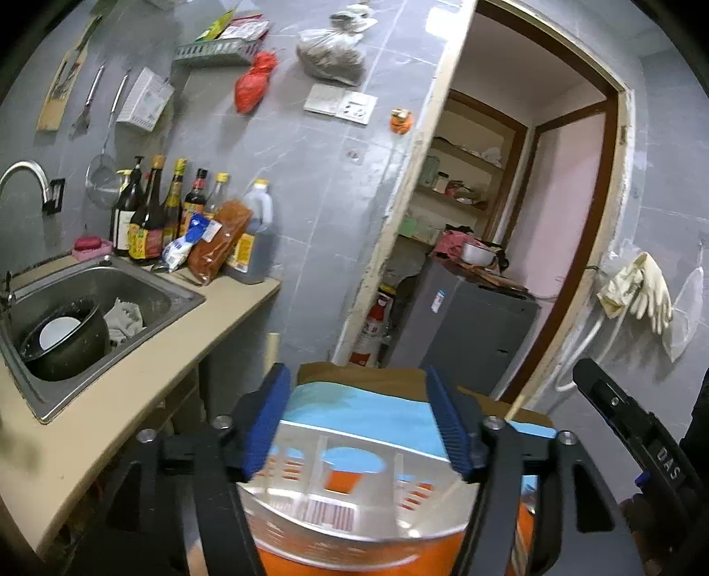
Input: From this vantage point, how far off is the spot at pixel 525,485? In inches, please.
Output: By my estimate, the spot at pixel 525,485 is 11.1 in from the camera.
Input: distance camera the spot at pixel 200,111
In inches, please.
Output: The estimated depth of the spot at pixel 200,111 from the camera is 22.4 in.
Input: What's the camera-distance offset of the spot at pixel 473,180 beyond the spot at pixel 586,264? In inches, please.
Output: With the spot at pixel 586,264 set to zero depth, the spot at pixel 473,180 sits at 44.5 in.
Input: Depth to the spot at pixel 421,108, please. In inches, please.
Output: The estimated depth of the spot at pixel 421,108 from the camera is 21.9 in.
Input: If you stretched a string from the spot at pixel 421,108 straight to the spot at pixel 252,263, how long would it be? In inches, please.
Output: The actual distance between the spot at pixel 421,108 and the spot at pixel 252,263 is close to 22.8 in.
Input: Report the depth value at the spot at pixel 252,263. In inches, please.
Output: The range from the camera to the spot at pixel 252,263 is 24.3 in.
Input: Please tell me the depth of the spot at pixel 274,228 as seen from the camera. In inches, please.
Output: The distance between the lens and the spot at pixel 274,228 is 26.8 in.
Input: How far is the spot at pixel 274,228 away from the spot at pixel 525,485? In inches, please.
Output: A straight line from the spot at pixel 274,228 to the spot at pixel 525,485 would be 30.6 in long.
